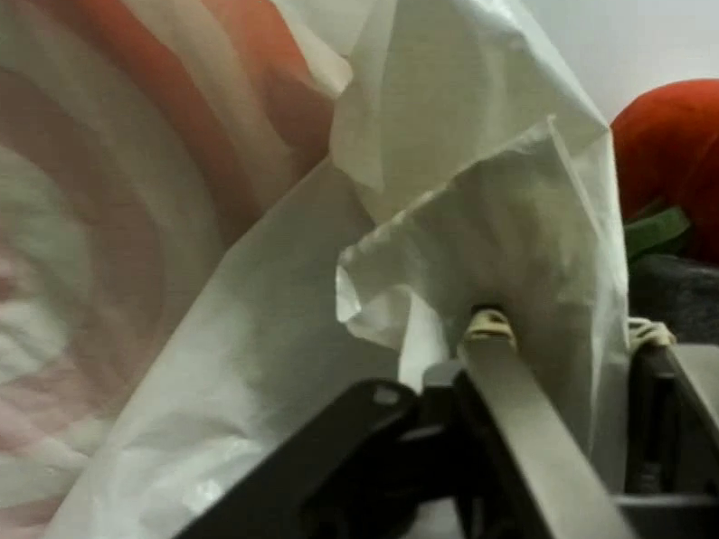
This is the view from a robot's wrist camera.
Which of the bag at x=263, y=363 and the dark grey block at x=711, y=308 is at the greater distance from the camera?
Options: the dark grey block | the bag
the bag
how far away is the spot at x=154, y=159 from the camera in this shot
Options: 36.2 cm | 21.1 cm
21.1 cm
Work out how far the spot at x=672, y=483 is from the camera's viewpoint.
Options: 22.3 cm | 12.8 cm
12.8 cm
what is distance of the spot at x=519, y=483 to the camera
Options: 8.7 cm | 5.6 cm | 3.6 cm
8.7 cm
The spot at x=669, y=154 is how far from the camera?
Options: 44.9 cm | 11.4 cm | 22.6 cm
22.6 cm
Where along the depth axis is the spot at x=134, y=253, counting from the camera?
Options: 13.1 cm | 21.4 cm | 35.2 cm | 57.8 cm
21.4 cm
What distance separates the bag at x=263, y=363 from the spot at x=576, y=316?
Options: 36.1 cm | 11.6 cm | 20.5 cm | 6.6 cm
11.6 cm
How far is the spot at x=221, y=156 from me, looking through this camera?
Options: 47.7 cm | 10.0 cm | 4.6 cm | 21.9 cm
21.9 cm
